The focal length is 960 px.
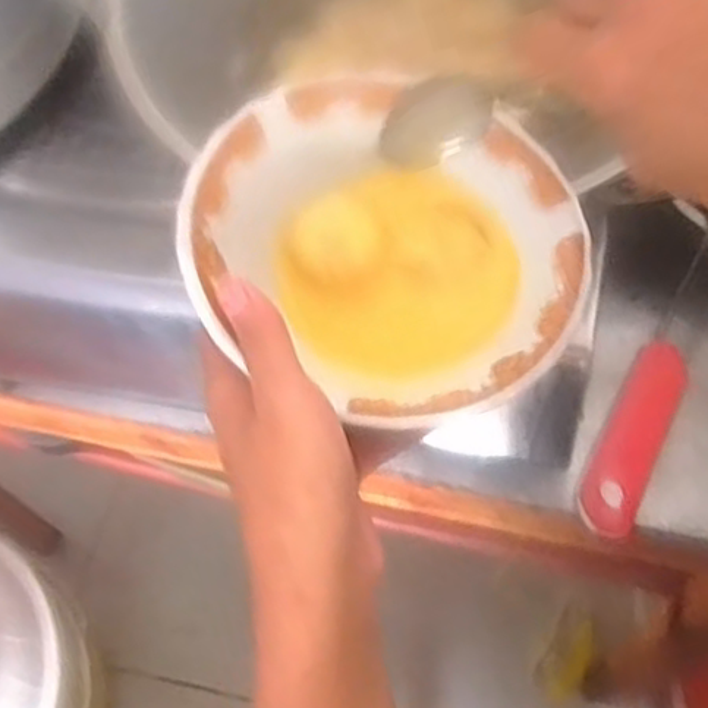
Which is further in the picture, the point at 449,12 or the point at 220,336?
the point at 449,12

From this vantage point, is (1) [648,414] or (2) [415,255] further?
(1) [648,414]

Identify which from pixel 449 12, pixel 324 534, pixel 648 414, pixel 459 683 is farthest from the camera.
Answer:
pixel 459 683

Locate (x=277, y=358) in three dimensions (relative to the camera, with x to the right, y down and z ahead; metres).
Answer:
(-0.028, 0.002, 0.355)

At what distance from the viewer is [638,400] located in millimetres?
481

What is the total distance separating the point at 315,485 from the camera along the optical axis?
336mm

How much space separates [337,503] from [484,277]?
0.140 meters

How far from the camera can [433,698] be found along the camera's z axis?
127.7cm

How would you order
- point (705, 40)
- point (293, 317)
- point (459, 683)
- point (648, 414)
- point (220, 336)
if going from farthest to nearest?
point (459, 683) > point (648, 414) > point (293, 317) > point (220, 336) > point (705, 40)

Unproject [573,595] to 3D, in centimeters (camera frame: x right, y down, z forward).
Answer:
(28.4, 31.3, 123.1)

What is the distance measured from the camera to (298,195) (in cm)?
42.8

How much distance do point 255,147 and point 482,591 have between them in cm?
98.0

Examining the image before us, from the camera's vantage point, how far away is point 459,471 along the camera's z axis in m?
0.692

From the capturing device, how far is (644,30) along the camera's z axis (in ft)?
0.992

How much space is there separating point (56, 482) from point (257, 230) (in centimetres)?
113.0

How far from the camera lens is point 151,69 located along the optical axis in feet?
1.848

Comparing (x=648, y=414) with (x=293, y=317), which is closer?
(x=293, y=317)

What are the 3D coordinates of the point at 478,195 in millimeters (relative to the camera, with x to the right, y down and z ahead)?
(56, -71, 433)

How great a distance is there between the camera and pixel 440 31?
2.041 feet

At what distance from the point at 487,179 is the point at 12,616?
30.98 inches

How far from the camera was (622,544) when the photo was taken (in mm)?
758

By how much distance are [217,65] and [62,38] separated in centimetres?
11.5

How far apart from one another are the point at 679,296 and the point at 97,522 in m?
1.080
